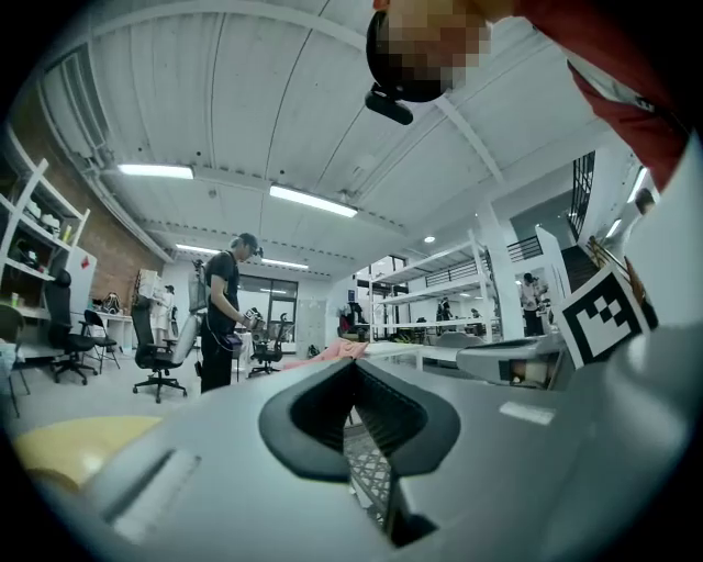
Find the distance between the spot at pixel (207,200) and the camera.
Around 2175 millimeters.

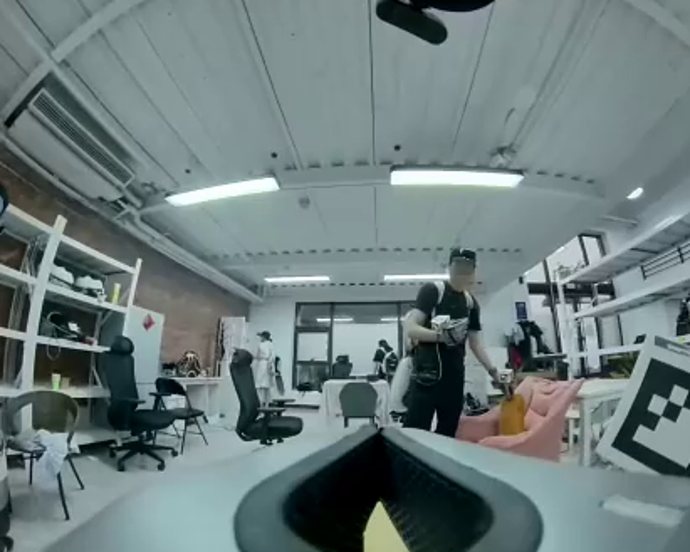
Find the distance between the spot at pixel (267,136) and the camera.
Around 2133 millimeters.

